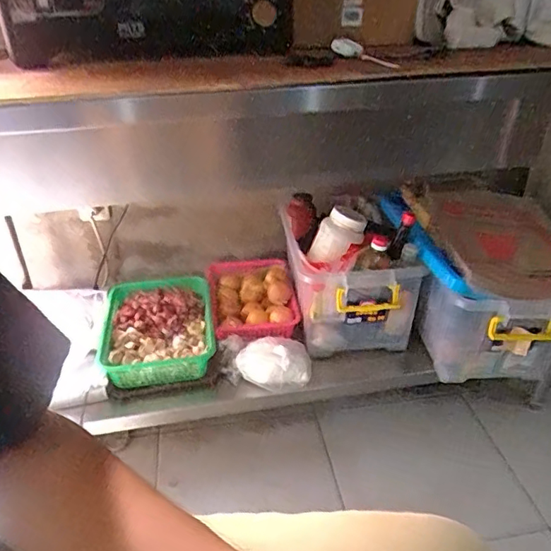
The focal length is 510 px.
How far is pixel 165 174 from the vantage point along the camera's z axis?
4.828 ft

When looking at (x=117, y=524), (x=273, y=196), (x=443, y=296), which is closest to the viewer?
(x=117, y=524)

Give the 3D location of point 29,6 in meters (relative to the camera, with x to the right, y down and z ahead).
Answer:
(-0.403, -0.440, 0.842)

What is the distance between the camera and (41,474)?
33.6 centimetres

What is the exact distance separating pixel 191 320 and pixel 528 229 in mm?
823

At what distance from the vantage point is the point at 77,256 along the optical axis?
144.9 cm

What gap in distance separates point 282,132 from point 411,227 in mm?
463

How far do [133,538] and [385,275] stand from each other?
866 mm

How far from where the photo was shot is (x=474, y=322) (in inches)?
43.01

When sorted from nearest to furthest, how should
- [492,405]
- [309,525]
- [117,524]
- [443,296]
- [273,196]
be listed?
[117,524] → [309,525] → [443,296] → [492,405] → [273,196]

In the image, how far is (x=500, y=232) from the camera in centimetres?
125.7

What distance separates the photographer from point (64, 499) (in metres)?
0.331

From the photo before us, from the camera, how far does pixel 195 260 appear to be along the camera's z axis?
152.5cm

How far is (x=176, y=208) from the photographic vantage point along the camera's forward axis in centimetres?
150.5

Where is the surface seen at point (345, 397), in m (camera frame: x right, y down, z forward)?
(0.161, 0.280, 1.181)

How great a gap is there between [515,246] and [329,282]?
471 mm

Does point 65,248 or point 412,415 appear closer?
point 412,415

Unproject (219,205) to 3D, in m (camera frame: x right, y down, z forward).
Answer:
(-0.161, -0.201, 1.473)

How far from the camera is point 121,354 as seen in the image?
1.150m

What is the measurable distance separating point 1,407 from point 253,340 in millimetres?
848

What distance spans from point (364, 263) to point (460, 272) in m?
0.215

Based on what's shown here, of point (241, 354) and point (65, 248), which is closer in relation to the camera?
point (241, 354)
